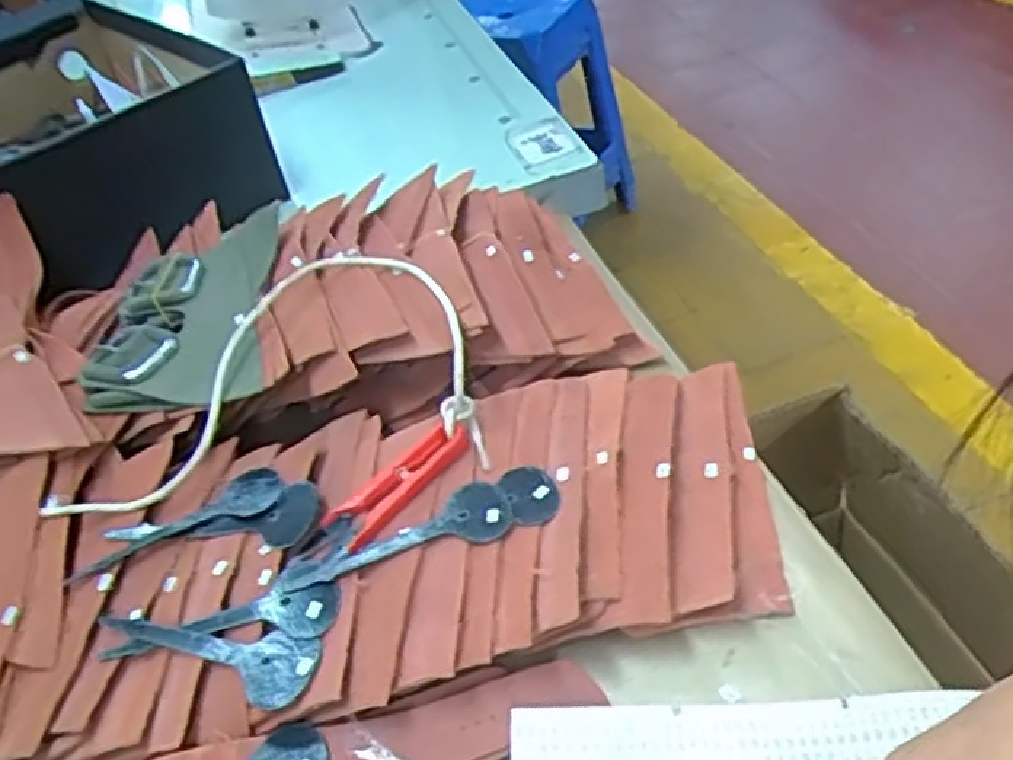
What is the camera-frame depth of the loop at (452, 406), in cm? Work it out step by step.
Edge pixels: (39, 514), (489, 458)
Actual size parallel to the image plane ≈ 24.9 cm
Apparent size = √((489 - 39)² + (514 - 458)²) = 453 px
Focal length ≈ 920 px
Depth = focal length × actual size / apparent size = 920 × 24.9 / 453 = 50.6 cm
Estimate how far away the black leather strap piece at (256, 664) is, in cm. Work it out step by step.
Edge pixels: (101, 624), (322, 642)
Actual size parallel to the image plane ≈ 9.6 cm
Apparent size = √((322 - 101)² + (642 - 624)²) = 222 px
Depth = focal length × actual size / apparent size = 920 × 9.6 / 222 = 39.8 cm
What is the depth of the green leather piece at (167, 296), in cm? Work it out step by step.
Edge pixels: (260, 208), (258, 392)
Actual size parallel to the image plane ≈ 10.9 cm
Apparent size = √((260 - 258)² + (392 - 208)²) = 184 px
Depth = focal length × actual size / apparent size = 920 × 10.9 / 184 = 54.5 cm
